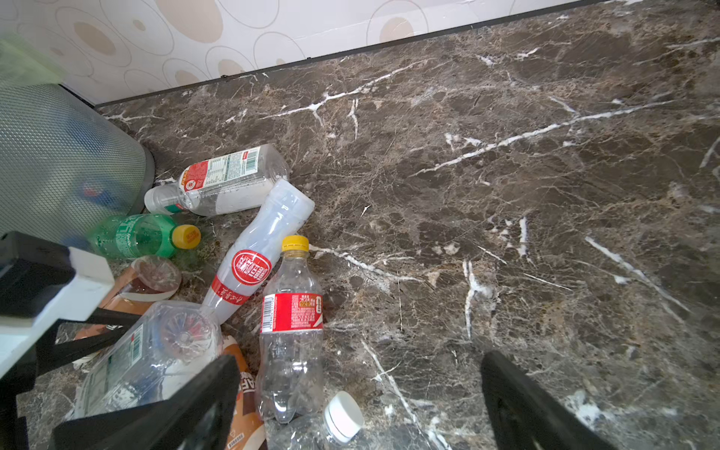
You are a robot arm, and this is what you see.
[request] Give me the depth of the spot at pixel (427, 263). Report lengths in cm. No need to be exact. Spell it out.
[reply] Twenty-eight centimetres.
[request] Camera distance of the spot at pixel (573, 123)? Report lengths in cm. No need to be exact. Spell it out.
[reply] Twenty-nine centimetres.
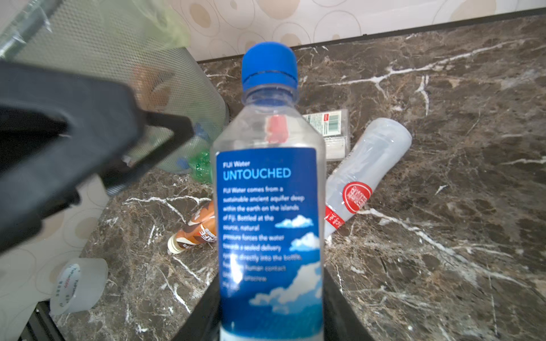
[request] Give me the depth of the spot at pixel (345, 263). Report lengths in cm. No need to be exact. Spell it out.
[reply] Twenty-five centimetres.
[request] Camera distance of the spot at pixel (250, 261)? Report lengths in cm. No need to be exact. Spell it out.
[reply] Seven centimetres.
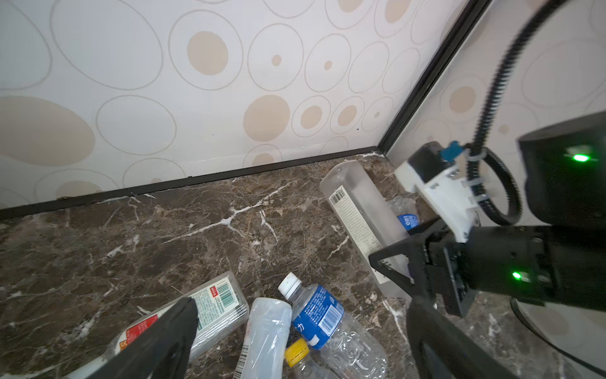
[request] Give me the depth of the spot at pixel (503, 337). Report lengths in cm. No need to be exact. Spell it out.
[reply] Thirty-nine centimetres.
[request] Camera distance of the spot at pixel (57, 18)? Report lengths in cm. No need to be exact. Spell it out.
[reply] Twenty-three centimetres.
